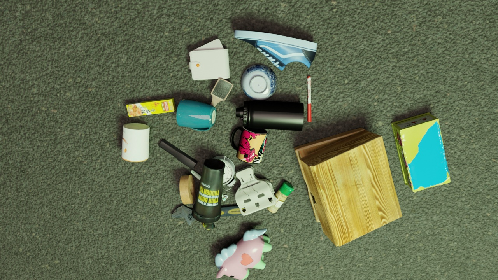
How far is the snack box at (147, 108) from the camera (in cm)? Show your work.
Edges: (126, 111), (174, 104)
True size across the line of sight ~ 15.1 cm
Size in pixels = sqrt((174 - 126)**2 + (111 - 104)**2) = 49 px
Focal length ~ 360 px
Distance from the camera = focal length * true size / size in pixels = 360 * 15.1 / 49 = 110.9 cm
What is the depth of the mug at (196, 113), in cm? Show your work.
Edges: (176, 115), (216, 115)
True size across the line of sight ~ 12.3 cm
Size in pixels = 216 - 176 = 40 px
Distance from the camera = focal length * true size / size in pixels = 360 * 12.3 / 40 = 110.7 cm
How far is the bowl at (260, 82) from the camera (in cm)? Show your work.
Edges: (240, 82), (277, 82)
True size across the line of sight ~ 10.9 cm
Size in pixels = 277 - 240 = 37 px
Distance from the camera = focal length * true size / size in pixels = 360 * 10.9 / 37 = 106.1 cm
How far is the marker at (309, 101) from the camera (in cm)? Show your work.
Edges: (309, 75), (309, 122)
True size across the line of sight ~ 14.4 cm
Size in pixels = 122 - 75 = 47 px
Distance from the camera = focal length * true size / size in pixels = 360 * 14.4 / 47 = 110.3 cm
